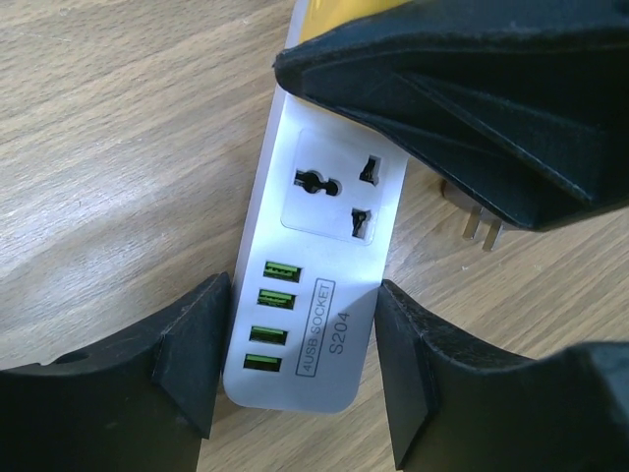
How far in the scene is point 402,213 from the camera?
6.86 inches

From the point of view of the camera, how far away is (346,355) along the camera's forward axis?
0.132 m

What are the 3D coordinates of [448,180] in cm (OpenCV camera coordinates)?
(3.6, -1.7, 10.6)

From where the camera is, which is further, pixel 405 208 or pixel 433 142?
pixel 405 208

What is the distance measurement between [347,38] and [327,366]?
0.099 meters

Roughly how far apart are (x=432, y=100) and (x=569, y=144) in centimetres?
2.9

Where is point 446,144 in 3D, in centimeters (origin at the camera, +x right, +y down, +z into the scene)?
(3.3, -2.5, 9.9)

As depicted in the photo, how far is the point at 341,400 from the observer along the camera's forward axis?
5.27 inches

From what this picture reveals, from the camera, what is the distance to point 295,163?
0.124 metres

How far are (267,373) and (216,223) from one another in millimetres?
60

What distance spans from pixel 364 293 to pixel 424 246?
59 mm

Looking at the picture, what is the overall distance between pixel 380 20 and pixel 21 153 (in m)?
0.126

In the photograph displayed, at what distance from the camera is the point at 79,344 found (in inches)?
5.44

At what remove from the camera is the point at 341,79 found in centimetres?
9.1

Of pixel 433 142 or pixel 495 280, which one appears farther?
pixel 495 280

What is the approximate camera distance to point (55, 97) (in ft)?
0.434

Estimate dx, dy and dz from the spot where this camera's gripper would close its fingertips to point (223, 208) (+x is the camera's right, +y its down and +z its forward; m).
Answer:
(-0.031, -0.029, 0.001)

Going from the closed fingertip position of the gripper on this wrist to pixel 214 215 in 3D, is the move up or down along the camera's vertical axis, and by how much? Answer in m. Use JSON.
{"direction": "up", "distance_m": 0.026}

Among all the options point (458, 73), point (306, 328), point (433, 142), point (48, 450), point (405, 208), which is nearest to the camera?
point (48, 450)

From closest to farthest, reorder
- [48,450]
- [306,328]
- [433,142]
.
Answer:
[48,450] < [433,142] < [306,328]

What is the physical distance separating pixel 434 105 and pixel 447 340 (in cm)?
5.2

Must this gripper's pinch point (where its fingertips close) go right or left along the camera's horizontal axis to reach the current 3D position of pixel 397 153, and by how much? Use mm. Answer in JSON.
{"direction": "right", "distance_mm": 33}

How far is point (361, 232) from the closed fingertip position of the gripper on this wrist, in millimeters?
33

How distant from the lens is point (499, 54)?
0.064 m

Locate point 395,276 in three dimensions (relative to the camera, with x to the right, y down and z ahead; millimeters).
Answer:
(36, 16, 175)

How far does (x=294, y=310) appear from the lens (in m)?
0.128

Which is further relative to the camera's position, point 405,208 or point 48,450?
point 405,208
